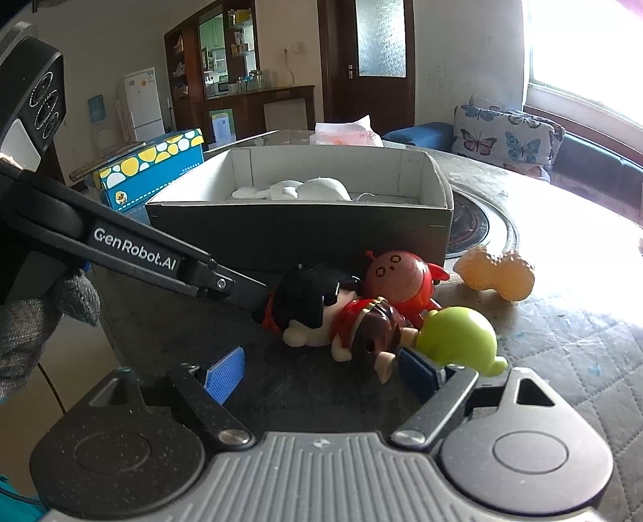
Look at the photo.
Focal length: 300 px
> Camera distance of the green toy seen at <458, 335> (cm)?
It's about 14.9 cm away.
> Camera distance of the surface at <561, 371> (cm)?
It's about 16.1 cm away.
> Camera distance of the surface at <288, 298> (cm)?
It's about 17.6 cm away.
